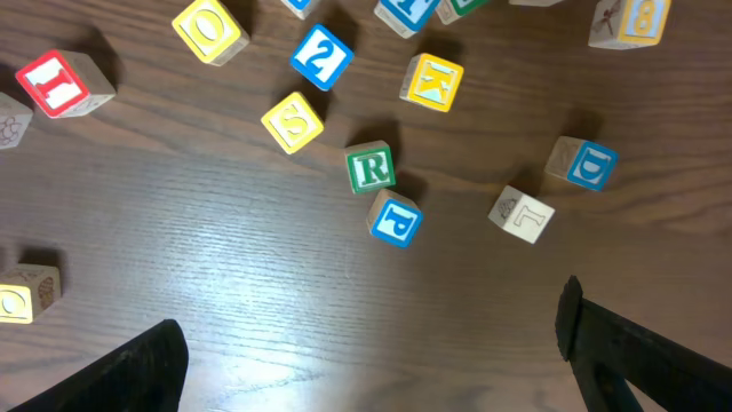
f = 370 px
[request] If the yellow-topped block at (293, 124) is pushed straight away from the cube at (64, 81), which way does the yellow-topped block at (293, 124) slide in the image, right or left?
[reply] right
[request] Looking from the camera, on which side of the yellow-topped block at (293, 124) would you fail to find the cube at (64, 81), right or left?
[reply] right
[request] If the items were numbered upward starting from the bottom of the picture, which of the cube at (64, 81) or the green block at (370, 164) gets the larger number?
[reply] the cube
